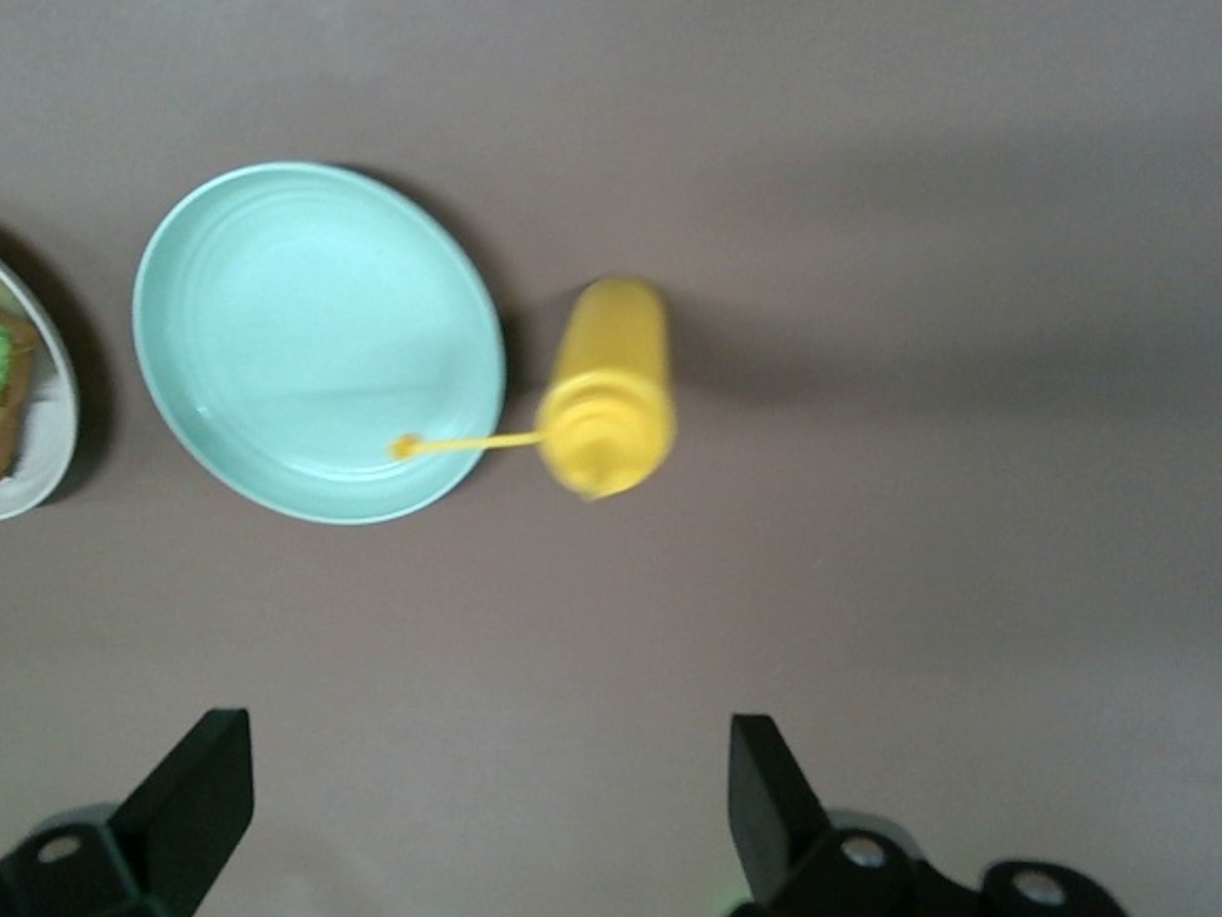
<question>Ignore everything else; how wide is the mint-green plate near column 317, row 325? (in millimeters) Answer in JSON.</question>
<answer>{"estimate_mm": 196}</answer>
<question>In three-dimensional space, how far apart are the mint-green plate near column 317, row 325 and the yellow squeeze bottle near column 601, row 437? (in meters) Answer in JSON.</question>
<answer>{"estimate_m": 0.219}</answer>
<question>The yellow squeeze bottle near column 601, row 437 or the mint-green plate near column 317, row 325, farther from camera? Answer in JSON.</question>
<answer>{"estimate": "mint-green plate"}</answer>
